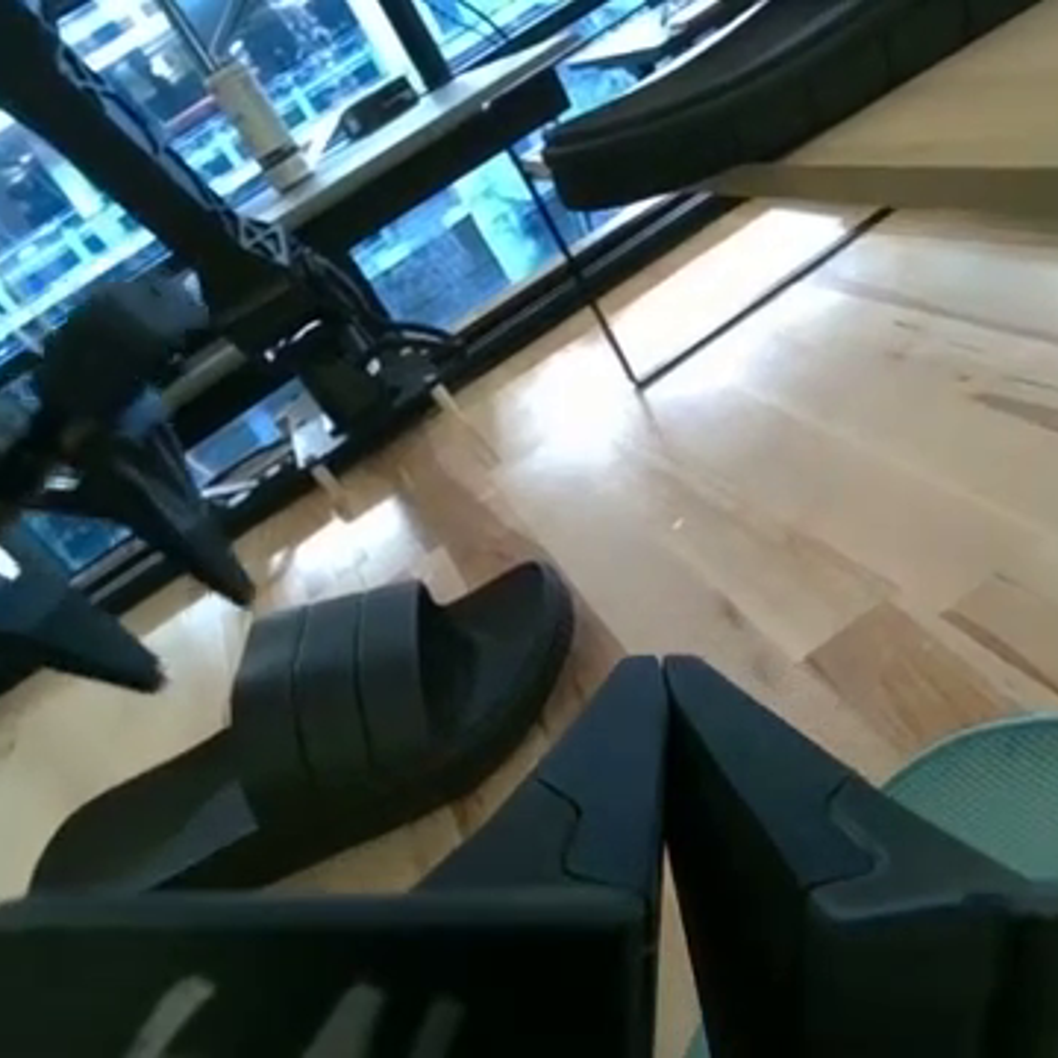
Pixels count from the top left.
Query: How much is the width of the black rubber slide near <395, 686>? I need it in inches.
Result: 3.7 in.
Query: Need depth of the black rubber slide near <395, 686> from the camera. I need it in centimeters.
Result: 35.3 cm.
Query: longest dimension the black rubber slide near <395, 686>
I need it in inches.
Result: 9.7 in.
